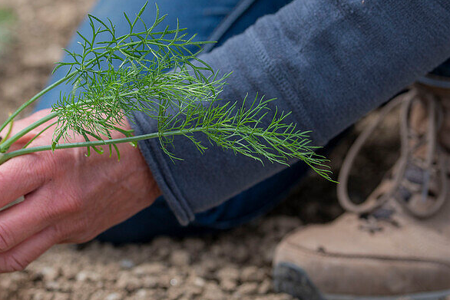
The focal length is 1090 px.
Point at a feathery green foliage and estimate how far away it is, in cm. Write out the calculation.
Pixel: (155, 94)
Edge pixels: (11, 114), (307, 132)
Apparent size = √((307 − 11)² + (132 − 114)²) = 297 px
True size ≈ 19.4 cm
Depth = focal length × true size / apparent size = 1090 × 19.4 / 297 = 71.2 cm
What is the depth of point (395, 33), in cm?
70.9
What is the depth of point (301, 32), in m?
0.719
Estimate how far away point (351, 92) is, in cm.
72.1
